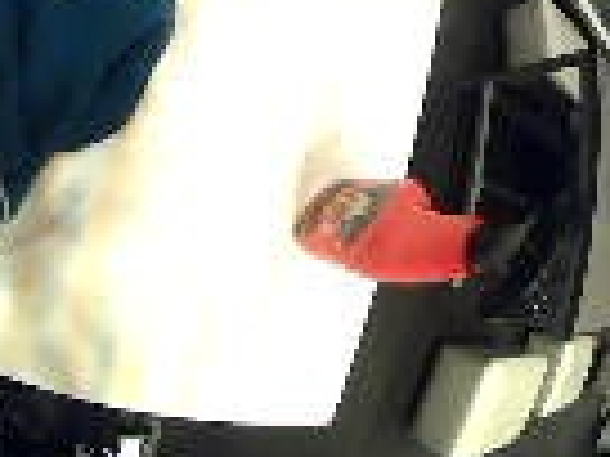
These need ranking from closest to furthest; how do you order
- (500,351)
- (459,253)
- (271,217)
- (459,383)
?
1. (459,253)
2. (271,217)
3. (459,383)
4. (500,351)

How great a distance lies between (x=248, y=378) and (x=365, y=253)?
0.754ft

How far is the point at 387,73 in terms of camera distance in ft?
1.410

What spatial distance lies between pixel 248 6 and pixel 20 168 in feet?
0.967

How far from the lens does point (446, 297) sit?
148.9cm

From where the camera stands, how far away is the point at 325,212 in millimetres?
350

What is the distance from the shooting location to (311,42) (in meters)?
0.377

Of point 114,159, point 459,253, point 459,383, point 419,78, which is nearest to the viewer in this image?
point 459,253

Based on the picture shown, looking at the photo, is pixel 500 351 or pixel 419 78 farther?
pixel 500 351

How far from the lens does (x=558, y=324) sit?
34.51 inches

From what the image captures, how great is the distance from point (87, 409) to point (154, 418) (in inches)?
6.48

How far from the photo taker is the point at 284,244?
1.284 ft

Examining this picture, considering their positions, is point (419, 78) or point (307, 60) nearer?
point (307, 60)

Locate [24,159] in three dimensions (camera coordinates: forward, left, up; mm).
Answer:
(208, 215, 44)

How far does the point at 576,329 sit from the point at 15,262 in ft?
4.098

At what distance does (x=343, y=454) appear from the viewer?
1363mm

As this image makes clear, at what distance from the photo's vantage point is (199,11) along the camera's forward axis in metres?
0.314

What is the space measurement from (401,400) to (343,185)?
1.434 metres

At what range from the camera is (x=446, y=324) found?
1.517 m

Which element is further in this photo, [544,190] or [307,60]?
[544,190]

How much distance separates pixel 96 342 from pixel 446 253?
13.42 inches

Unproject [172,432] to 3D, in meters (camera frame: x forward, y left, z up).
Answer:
(1.041, 0.447, -0.711)

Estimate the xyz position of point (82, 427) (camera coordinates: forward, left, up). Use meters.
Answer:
(0.560, 0.439, -0.417)
